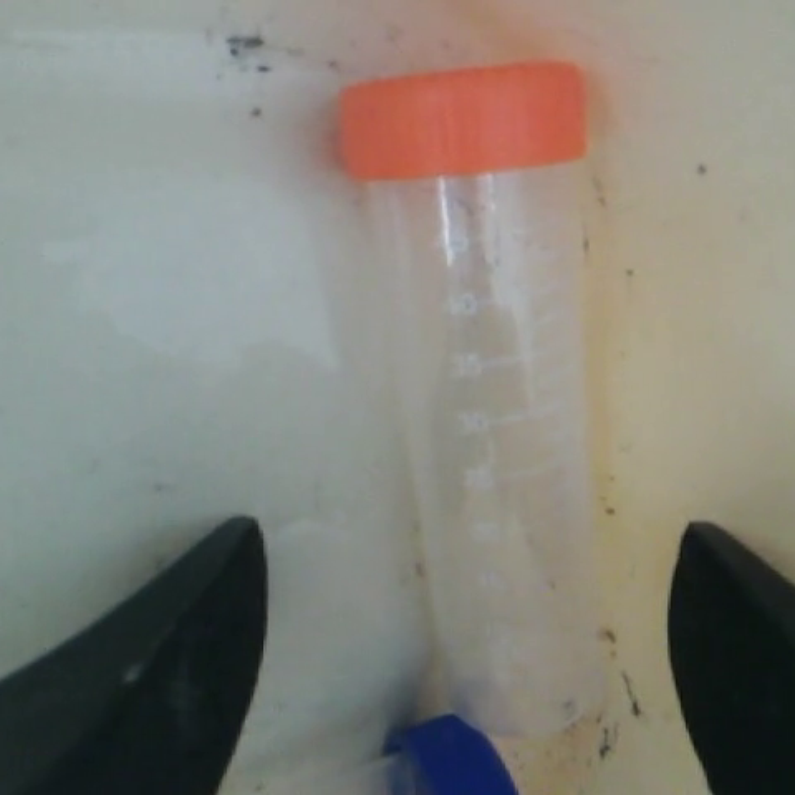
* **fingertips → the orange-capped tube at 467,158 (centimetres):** 6.0
